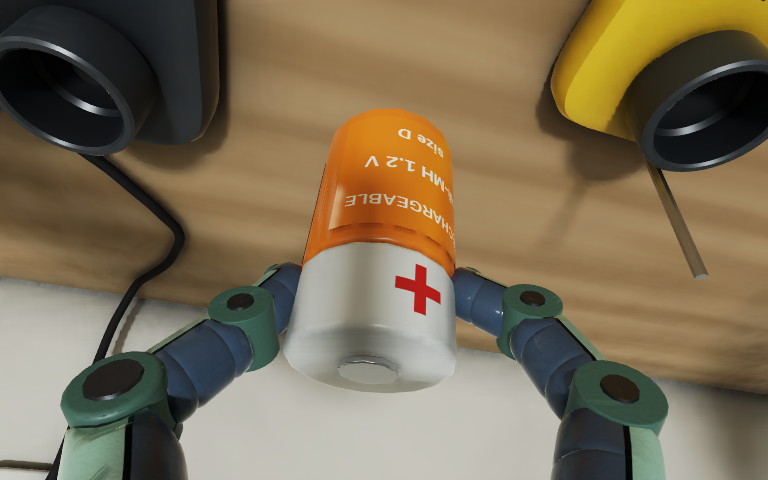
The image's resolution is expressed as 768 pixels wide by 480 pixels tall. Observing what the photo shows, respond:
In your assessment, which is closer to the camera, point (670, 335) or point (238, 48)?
point (238, 48)

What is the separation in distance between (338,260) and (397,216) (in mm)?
14

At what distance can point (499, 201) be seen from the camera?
244 millimetres

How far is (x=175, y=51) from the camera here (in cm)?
15.3

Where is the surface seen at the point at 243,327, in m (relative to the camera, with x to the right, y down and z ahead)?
(-0.024, 0.015, 0.072)

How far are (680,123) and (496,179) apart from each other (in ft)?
0.279

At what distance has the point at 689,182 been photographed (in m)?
0.227

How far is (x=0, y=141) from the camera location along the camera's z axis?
8.74 inches

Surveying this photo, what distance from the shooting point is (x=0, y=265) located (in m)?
0.318

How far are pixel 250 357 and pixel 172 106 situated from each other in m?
0.140

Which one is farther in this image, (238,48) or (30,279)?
(30,279)

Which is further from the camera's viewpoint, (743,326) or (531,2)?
(743,326)

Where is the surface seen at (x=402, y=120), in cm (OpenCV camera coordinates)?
(0.4, -2.8, 9.8)

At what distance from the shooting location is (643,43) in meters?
0.148

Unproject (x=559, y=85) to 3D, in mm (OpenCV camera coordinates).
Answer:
(70, -62, 168)

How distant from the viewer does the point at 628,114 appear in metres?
0.162

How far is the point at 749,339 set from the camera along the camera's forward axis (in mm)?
367

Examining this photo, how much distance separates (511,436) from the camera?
36.6 centimetres

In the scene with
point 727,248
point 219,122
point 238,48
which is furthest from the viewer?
point 727,248

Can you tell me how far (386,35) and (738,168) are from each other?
194 mm

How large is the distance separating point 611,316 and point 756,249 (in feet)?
0.352

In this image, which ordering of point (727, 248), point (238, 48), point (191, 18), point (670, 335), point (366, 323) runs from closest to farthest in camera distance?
point (366, 323), point (191, 18), point (238, 48), point (727, 248), point (670, 335)

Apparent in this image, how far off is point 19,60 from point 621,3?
0.207m
